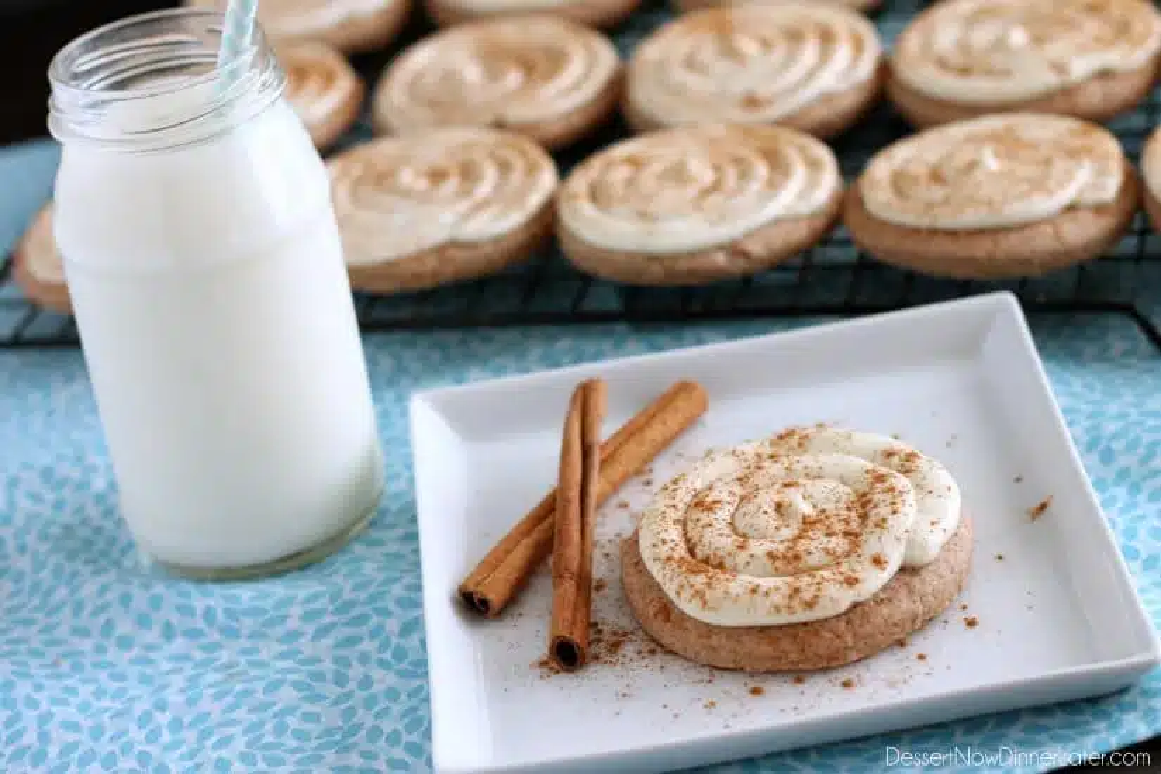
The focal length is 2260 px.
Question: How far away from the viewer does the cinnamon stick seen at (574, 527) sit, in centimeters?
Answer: 53.2

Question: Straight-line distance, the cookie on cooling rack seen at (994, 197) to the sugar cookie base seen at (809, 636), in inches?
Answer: 7.5

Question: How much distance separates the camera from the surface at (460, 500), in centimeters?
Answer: 56.4

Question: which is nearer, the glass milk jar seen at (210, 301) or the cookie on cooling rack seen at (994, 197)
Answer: glass milk jar

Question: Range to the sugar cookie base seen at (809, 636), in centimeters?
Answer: 48.3

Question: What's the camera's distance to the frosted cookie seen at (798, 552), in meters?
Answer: 0.493

